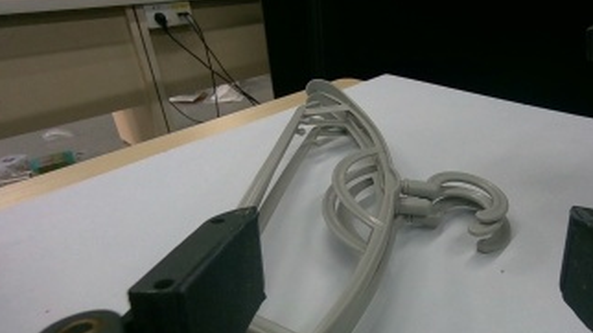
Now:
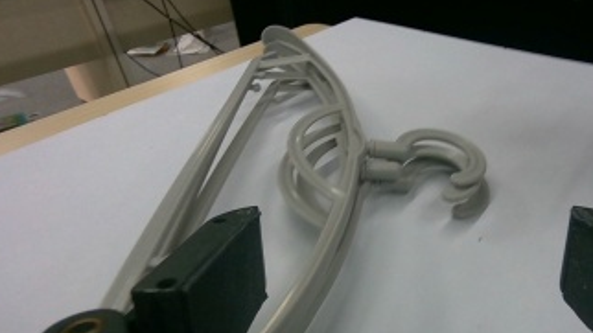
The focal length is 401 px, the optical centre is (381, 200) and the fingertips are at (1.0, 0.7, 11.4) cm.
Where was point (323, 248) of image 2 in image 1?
[366, 267]
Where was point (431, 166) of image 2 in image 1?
[458, 205]
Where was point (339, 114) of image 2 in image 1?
[376, 157]
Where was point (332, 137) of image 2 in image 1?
[369, 176]
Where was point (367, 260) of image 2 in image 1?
[399, 285]
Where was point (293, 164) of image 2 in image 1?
[337, 195]
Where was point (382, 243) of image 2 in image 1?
[413, 271]
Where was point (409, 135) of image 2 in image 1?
[438, 176]
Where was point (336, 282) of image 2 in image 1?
[372, 301]
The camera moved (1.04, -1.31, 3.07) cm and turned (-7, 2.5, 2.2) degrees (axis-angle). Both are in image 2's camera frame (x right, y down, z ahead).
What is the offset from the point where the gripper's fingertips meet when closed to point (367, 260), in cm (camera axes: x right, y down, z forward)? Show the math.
Same point in image 1: (399, 285)
Lens distortion: small
Without the rotation = (399, 285) rotated by (7, -2.5, -2.2) degrees = (384, 234)
Parallax in y = 234 − 260 = -26 px
Pixels from centre = 234 − 200 = 34 px
Depth = (focal length × move down − pixels from centre × move ahead) ÷ parallax = (401 × (-1.31) − 34 × 3.07) ÷ (-26) = (-525.31 − 104.38) ÷ (-26) = -629.69 ÷ (-26) = 24.2 cm
Right of the camera = (x − centre x) × depth ÷ focal length = (367 − 381) × 24.2 ÷ 401 = -0.8 cm
Down from the camera = (y − centre y) × depth ÷ focal length = (260 − 200) × 24.2 ÷ 401 = 3.6 cm
From the fingertips = (right, down, depth) − fingertips = (-0.8, 3.6, 24.2) − (1.0, 0.7, 11.4) = (-1.8, 2.9, 12.8) cm
Would the fingertips close on that exact spot? no
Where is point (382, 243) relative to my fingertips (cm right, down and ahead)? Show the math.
Same point in image 1: (413, 271)
Lens distortion: small
Without the rotation = (413, 271) rotated by (7, -2.5, -2.2) degrees = (397, 220)
Parallax in y = 220 − 243 = -23 px
Pixels from centre = 220 − 200 = 20 px
Depth = (focal length × move down − pixels from centre × move ahead) ÷ parallax = (401 × (-1.31) − 20 × 3.07) ÷ (-23) = (-525.31 − 61.4) ÷ (-23) = -586.71 ÷ (-23) = 25.5 cm
Right of the camera = (x − centre x) × depth ÷ focal length = (382 − 381) × 25.5 ÷ 401 = 0.1 cm
Down from the camera = (y − centre y) × depth ÷ focal length = (243 − 200) × 25.5 ÷ 401 = 2.7 cm
From the fingertips = (right, down, depth) − fingertips = (0.1, 2.7, 25.5) − (1.0, 0.7, 11.4) = (-0.9, 2.0, 14.1) cm
Would the fingertips close on that exact spot? no
